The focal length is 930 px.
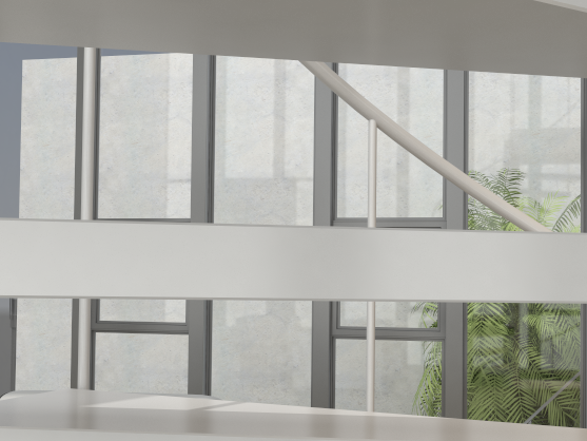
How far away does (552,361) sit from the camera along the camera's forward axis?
6.33m

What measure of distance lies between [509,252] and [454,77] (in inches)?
231

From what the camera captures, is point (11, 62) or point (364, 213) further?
point (11, 62)

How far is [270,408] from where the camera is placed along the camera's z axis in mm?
1140

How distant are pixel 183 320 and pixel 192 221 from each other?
2.42 ft

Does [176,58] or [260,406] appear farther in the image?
[176,58]

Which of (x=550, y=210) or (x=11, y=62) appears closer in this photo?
(x=550, y=210)

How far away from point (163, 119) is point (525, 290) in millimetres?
6365

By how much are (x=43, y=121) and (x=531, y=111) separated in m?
3.62

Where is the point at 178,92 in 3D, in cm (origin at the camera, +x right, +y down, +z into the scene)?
(-86, -95, 698)

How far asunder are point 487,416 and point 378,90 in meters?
2.39

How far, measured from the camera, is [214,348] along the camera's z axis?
22.3 ft

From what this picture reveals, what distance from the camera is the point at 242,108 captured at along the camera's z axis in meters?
6.88

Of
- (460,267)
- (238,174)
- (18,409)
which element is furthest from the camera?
(238,174)

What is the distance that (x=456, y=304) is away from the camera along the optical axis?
6.37 m

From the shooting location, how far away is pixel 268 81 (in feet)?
22.5

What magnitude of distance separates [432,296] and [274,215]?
601 cm

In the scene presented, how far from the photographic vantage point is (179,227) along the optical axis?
723 millimetres

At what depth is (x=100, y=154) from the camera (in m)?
7.07

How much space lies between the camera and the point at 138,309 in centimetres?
693

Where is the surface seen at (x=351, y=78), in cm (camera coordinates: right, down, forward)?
(41, -101, 674)

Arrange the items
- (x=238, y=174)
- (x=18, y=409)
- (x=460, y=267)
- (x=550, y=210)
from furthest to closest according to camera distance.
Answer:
(x=238, y=174), (x=550, y=210), (x=18, y=409), (x=460, y=267)

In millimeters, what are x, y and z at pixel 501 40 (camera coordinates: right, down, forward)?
(157, -136, 721)
